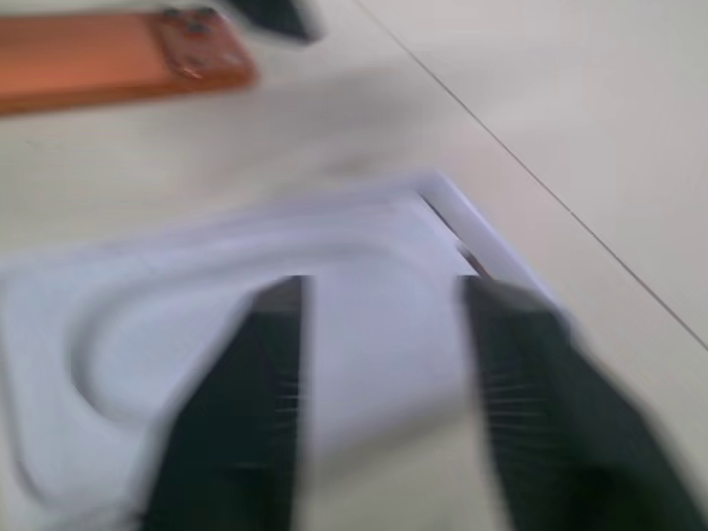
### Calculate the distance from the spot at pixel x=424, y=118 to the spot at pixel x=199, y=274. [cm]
16.5 centimetres

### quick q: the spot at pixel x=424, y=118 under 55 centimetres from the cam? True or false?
true

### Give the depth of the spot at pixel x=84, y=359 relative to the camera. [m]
0.178 metres

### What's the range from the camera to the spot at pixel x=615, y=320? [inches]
9.4 inches

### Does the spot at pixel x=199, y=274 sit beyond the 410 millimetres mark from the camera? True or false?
false

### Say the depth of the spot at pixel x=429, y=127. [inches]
12.1 inches

